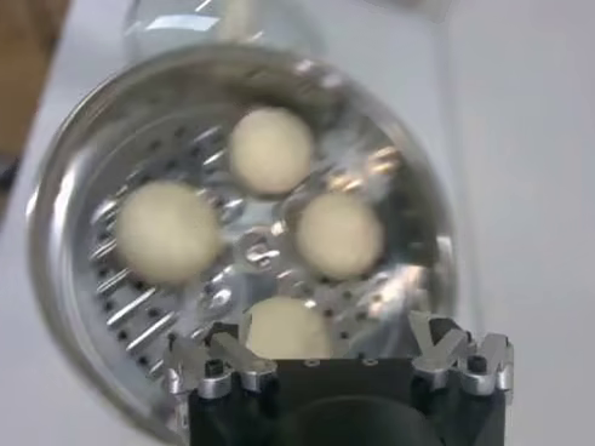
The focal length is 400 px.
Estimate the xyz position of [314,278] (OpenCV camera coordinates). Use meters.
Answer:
(0.015, 0.049, 0.357)

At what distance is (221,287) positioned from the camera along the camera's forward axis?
1.132 ft

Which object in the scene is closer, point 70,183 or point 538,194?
point 70,183

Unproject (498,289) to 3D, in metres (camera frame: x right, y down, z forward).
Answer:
(0.272, 0.089, 0.529)

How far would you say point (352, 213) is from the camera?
0.345 m

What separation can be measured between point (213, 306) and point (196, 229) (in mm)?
66

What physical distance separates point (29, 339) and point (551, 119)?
62.8 cm

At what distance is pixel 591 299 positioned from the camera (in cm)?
41.0

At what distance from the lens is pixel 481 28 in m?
0.623

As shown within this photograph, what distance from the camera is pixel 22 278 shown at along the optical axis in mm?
418

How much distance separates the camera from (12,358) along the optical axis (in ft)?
1.278

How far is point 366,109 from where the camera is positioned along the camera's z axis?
0.372 m

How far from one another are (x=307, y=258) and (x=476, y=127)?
0.404 metres

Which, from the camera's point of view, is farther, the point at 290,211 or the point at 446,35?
the point at 446,35

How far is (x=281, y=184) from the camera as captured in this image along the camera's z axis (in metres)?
0.361

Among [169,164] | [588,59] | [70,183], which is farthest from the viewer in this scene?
[588,59]

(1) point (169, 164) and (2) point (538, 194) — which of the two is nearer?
(1) point (169, 164)

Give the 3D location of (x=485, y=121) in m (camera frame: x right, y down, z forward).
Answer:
(0.282, -0.152, 0.592)

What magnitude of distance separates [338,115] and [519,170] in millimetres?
292

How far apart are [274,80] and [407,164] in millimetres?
144

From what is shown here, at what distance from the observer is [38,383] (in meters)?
0.388

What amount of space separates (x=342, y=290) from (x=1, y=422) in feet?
1.074

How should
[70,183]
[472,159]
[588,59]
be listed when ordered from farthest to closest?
[472,159] > [588,59] > [70,183]
